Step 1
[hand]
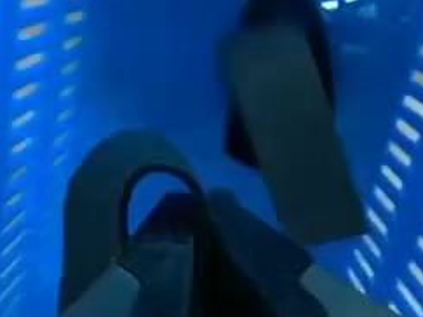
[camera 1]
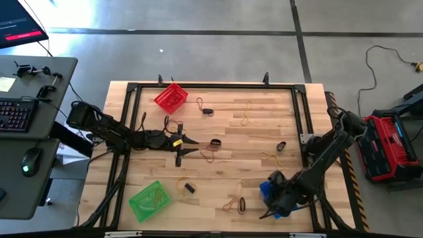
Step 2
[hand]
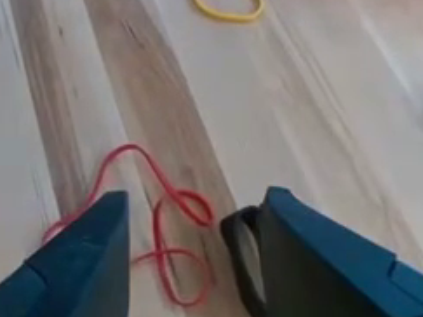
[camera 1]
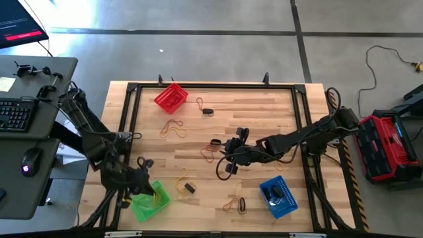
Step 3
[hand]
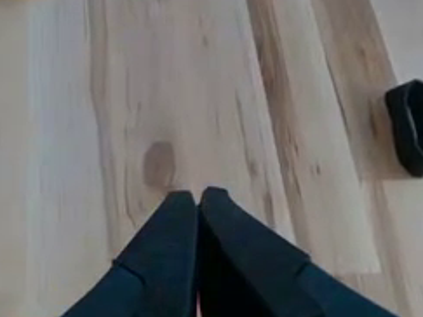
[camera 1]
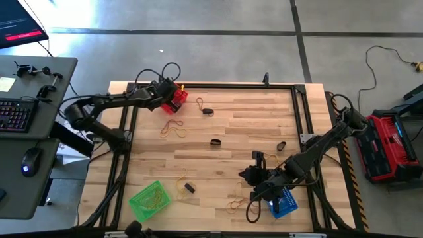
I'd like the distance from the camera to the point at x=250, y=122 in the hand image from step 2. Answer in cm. 32.1 cm
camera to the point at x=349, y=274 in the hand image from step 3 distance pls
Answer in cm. 29.4 cm
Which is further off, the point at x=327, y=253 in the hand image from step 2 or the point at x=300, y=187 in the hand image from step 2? The point at x=300, y=187 in the hand image from step 2
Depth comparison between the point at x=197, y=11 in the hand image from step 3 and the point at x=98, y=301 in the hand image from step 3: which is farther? The point at x=197, y=11 in the hand image from step 3
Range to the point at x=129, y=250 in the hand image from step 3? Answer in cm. 7.7 cm
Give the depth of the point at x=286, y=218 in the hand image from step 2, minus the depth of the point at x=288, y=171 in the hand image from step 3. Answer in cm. -21.6 cm
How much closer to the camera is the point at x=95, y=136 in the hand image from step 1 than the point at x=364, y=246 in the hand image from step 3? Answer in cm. 13.4 cm
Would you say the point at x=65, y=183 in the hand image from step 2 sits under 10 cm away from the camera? No
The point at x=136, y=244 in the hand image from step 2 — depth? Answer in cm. 27.1 cm
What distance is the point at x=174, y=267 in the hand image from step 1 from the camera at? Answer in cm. 7.3 cm
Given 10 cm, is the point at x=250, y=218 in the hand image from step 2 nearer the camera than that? No
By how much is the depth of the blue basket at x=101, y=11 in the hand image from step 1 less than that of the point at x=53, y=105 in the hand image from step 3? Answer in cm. 12.9 cm
